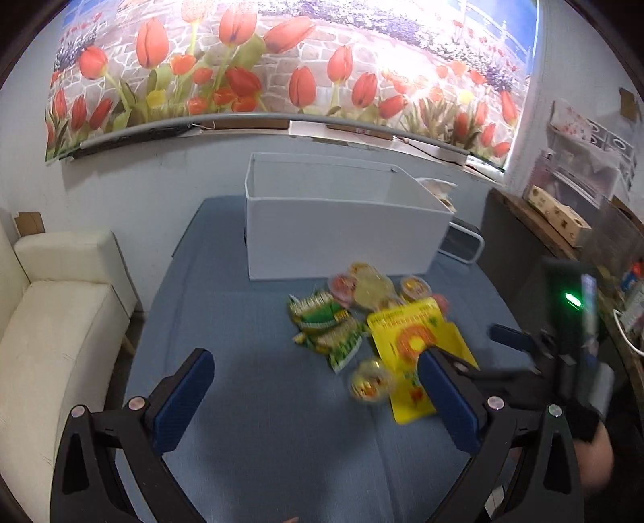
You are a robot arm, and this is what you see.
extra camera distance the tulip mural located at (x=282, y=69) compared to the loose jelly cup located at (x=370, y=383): 15.7 cm
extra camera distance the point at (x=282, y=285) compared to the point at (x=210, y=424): 14.7 cm
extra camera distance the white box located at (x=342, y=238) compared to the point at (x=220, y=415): 11.7 cm
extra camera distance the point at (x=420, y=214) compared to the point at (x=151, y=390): 11.3 cm
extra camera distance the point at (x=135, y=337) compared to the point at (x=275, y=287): 48.2 cm
